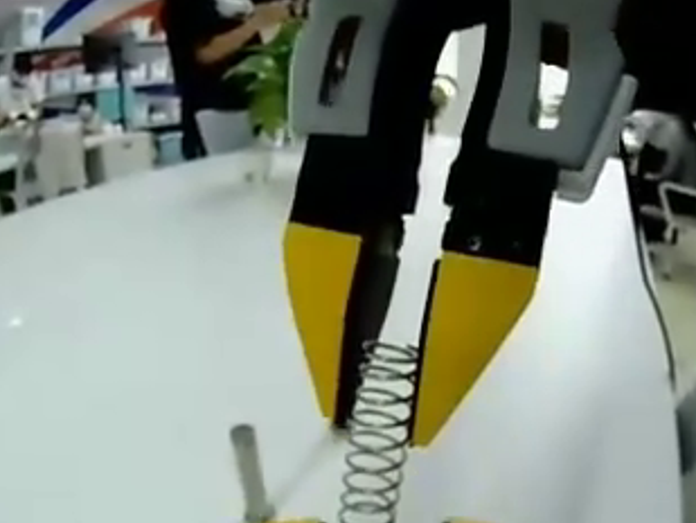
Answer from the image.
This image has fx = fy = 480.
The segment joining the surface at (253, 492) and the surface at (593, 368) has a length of 26.8 centimeters.
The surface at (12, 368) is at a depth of 33.2 centimeters.
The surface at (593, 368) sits 32.7 centimeters from the camera.
